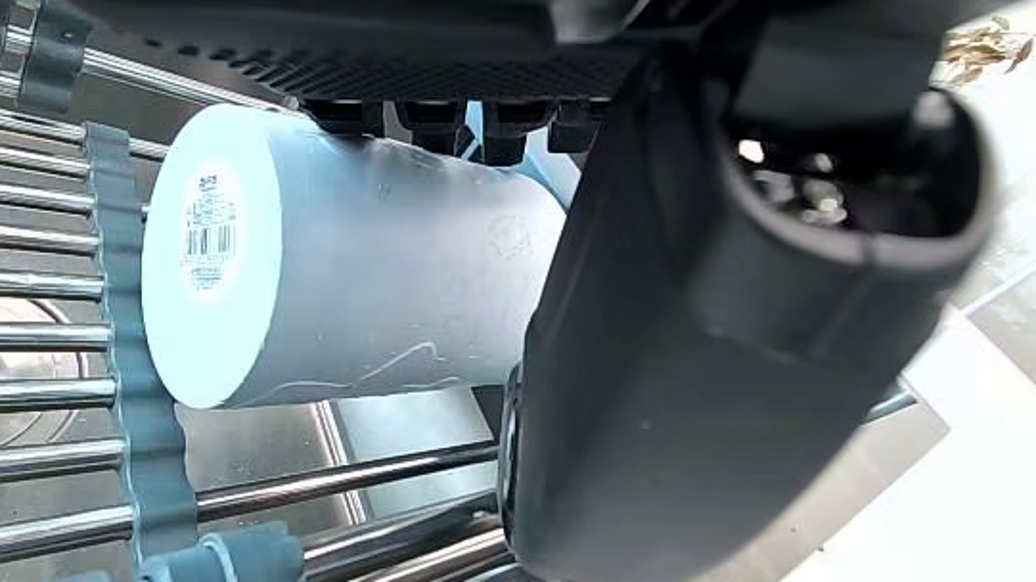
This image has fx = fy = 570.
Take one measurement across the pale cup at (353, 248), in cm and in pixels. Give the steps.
Physical size ≈ 5.2 cm
Opposite edges: (328, 398), (371, 141)
Size in pixels = √((371 − 328)² + (398 − 141)²) = 261 px
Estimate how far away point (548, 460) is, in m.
0.068
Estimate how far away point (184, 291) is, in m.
0.116
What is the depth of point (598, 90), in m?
0.071
